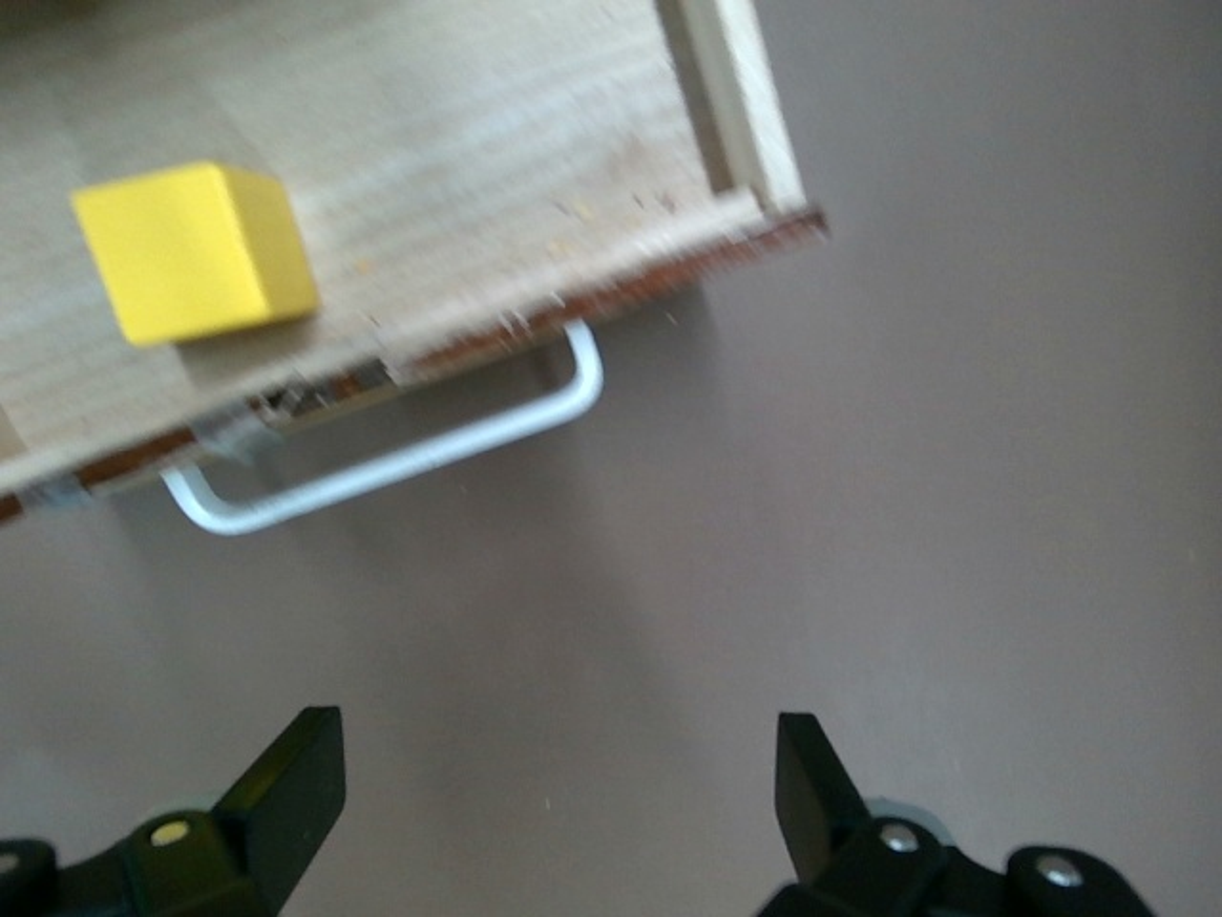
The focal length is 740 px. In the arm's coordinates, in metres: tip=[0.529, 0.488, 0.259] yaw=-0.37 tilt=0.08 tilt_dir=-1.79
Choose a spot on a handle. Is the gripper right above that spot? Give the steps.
Handle: pixel (214, 514)
Going straight down, the gripper lands at: (586, 476)
Offset right in the picture ≈ -0.138 m
Offset up in the picture ≈ 0.018 m (measured in the arm's xy plane; from this camera angle, the point appears below the landing spot)
Picture right, in the arm's axes = (cos(yaw), sin(yaw)) = (cos(-0.37), sin(-0.37)) = (0.932, -0.362)
Picture up, in the arm's axes = (-sin(yaw), cos(yaw)) = (0.362, 0.932)
Move = offset right × picture right + offset up × picture up = -0.138 × (0.932, -0.362) + 0.018 × (0.362, 0.932) = (-0.122, 0.067) m
New position = tip + move = (0.529, 0.488) + (-0.122, 0.067) = (0.407, 0.555) m
Length of the move = √((-0.122)² + 0.067²) = 0.139 m
Lined up (within 0.02 m)? 0.139 ≥ 0.02, so no
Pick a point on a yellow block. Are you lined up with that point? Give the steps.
Yellow block: pixel (197, 249)
Going straight down, the gripper lands at: (586, 476)
Offset right in the picture ≈ -0.120 m
Offset up in the picture ≈ 0.113 m
Picture right, in the arm's axes = (cos(yaw), sin(yaw)) = (cos(-0.37), sin(-0.37)) = (0.932, -0.362)
Picture up, in the arm's axes = (-sin(yaw), cos(yaw)) = (0.362, 0.932)
Move = offset right × picture right + offset up × picture up = -0.120 × (0.932, -0.362) + 0.113 × (0.362, 0.932) = (-0.071, 0.149) m
New position = tip + move = (0.529, 0.488) + (-0.071, 0.149) = (0.458, 0.637) m
Length of the move = √((-0.071)² + 0.149²) = 0.165 m
Lined up (within 0.02 m)? 0.165 ≥ 0.02, so no
